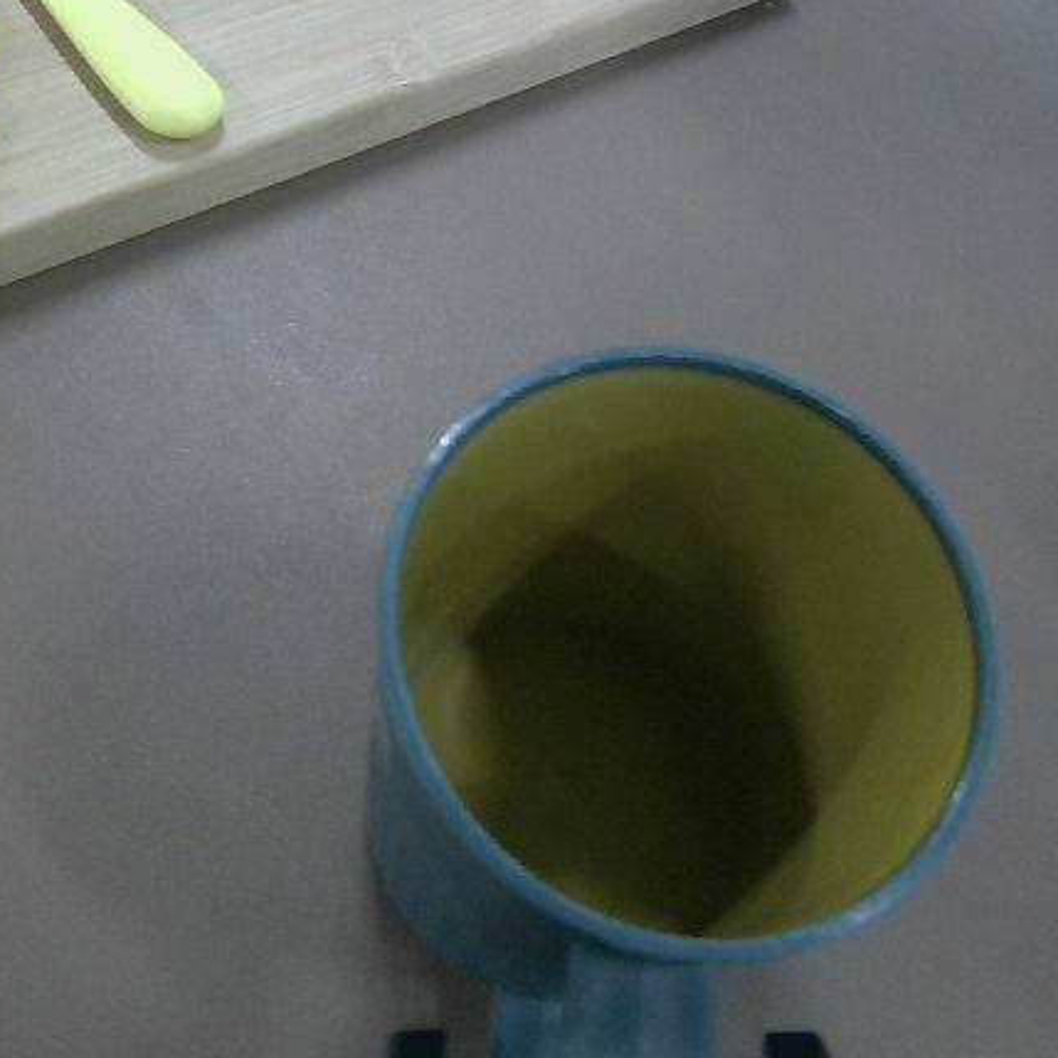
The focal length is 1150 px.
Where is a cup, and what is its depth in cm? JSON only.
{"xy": [686, 681], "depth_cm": 23.5}
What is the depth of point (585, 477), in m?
0.19
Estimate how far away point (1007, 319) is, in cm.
31.4
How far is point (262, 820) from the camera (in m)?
0.22
